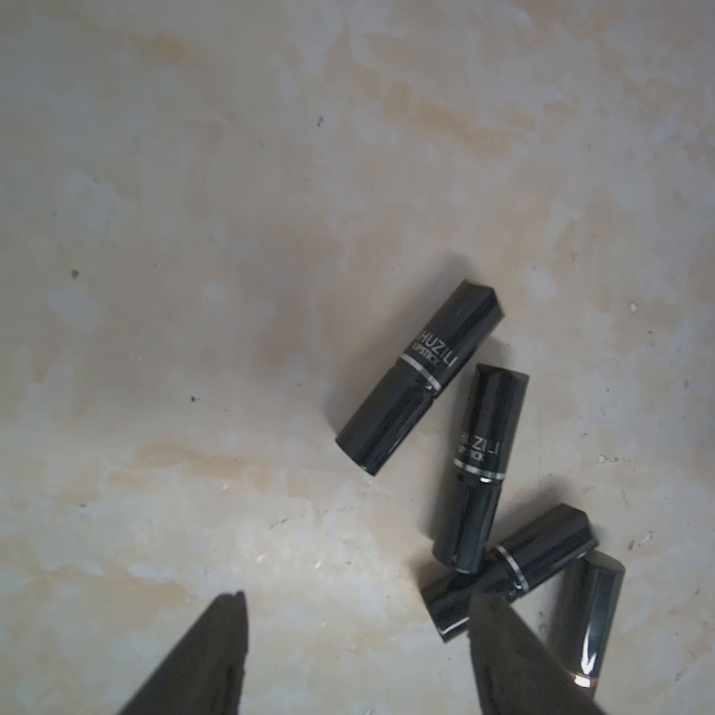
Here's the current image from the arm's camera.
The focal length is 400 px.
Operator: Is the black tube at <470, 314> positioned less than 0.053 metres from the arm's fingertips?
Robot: No
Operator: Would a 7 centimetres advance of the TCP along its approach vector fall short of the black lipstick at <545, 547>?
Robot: No
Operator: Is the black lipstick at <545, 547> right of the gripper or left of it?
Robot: right
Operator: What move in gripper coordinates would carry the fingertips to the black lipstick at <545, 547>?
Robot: Right 0.080 metres / down 0.042 metres / forward 0.054 metres
